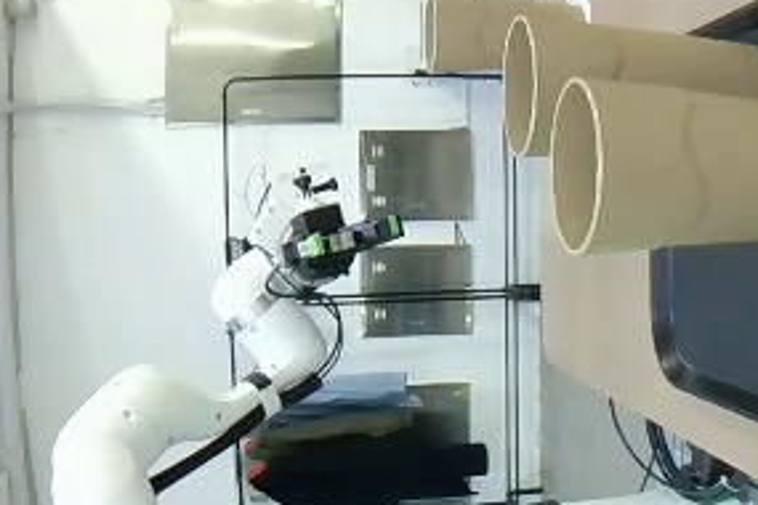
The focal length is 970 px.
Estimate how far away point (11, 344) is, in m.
3.915
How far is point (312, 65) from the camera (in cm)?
408.4
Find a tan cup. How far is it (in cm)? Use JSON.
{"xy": [658, 166], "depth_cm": 42.4}
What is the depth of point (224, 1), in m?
4.000
